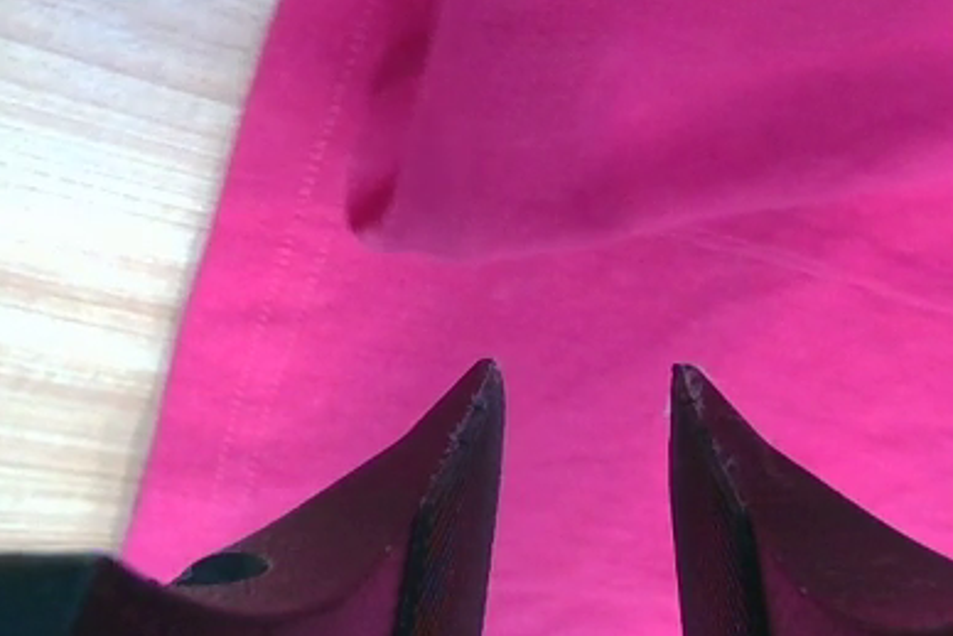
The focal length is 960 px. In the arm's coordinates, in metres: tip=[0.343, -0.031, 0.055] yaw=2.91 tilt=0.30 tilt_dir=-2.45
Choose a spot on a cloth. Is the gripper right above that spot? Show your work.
Cloth: at (801, 30)
Where the gripper would land: (544, 231)
Gap right in the picture: about 0.045 m
Gap up in the picture: about 0.039 m
Picture right, in the arm's axes = (cos(yaw), sin(yaw)) = (cos(2.91), sin(2.91)) = (-0.973, 0.230)
Picture up, in the arm's axes = (-sin(yaw), cos(yaw)) = (-0.230, -0.973)
Move = gap right * picture right + gap up * picture up = 0.045 * (-0.973, 0.230) + 0.039 * (-0.230, -0.973) = (-0.053, -0.028) m
Target = tip + move = (0.343, -0.031) + (-0.053, -0.028) = (0.290, -0.059) m
Length of the move = sqrt((-0.053)^2 + (-0.028)^2) = 0.060 m
Lined up (within 0.02 m)? 0.060 >= 0.02, so no
